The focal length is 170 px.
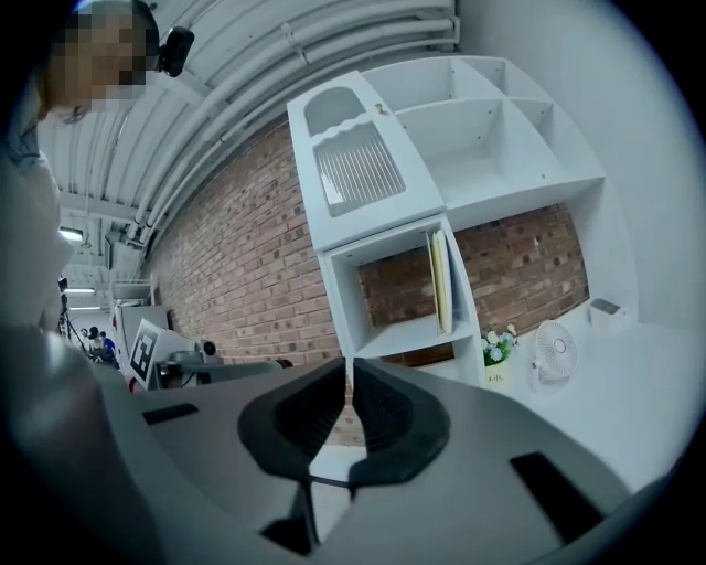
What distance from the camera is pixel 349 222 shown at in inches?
13.81

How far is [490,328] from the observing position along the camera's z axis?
510 mm

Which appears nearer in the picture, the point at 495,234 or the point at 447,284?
the point at 447,284

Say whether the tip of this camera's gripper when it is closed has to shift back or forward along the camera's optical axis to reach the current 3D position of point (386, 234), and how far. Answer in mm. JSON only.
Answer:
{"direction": "forward", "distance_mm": 237}

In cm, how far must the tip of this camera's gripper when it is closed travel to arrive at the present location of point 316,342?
68.0

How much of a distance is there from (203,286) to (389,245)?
1.370 meters

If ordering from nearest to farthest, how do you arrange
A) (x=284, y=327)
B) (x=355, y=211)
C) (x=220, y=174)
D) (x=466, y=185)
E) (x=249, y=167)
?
(x=355, y=211) → (x=466, y=185) → (x=284, y=327) → (x=249, y=167) → (x=220, y=174)

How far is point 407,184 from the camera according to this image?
0.315m

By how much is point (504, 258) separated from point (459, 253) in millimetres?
422

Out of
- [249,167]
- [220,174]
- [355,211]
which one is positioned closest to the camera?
[355,211]

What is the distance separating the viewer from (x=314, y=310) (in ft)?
2.393

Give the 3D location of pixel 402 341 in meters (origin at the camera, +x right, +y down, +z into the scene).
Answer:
(0.116, 0.145, 0.357)

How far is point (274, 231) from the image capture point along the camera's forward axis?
2.681 feet

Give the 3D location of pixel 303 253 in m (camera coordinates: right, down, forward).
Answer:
(-0.219, -0.114, 0.756)

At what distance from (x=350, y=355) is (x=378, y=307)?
1.037 feet

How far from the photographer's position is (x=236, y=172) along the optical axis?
38.24 inches

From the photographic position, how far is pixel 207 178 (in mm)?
1127

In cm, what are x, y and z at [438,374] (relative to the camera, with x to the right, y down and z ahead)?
(29.8, 33.1, 48.4)

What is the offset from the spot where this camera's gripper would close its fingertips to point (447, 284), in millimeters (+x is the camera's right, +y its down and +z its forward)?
(195, -40, 194)

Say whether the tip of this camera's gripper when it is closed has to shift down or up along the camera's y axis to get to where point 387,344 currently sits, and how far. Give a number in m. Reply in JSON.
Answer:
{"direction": "down", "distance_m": 0.102}

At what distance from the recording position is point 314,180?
0.382 metres

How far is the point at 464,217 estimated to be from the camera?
0.377 meters

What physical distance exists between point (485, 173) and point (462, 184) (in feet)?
0.389

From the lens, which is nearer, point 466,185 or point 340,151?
point 340,151

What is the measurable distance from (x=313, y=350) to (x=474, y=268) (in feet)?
2.481

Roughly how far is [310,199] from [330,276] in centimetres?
19.8

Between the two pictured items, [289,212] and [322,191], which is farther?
[289,212]
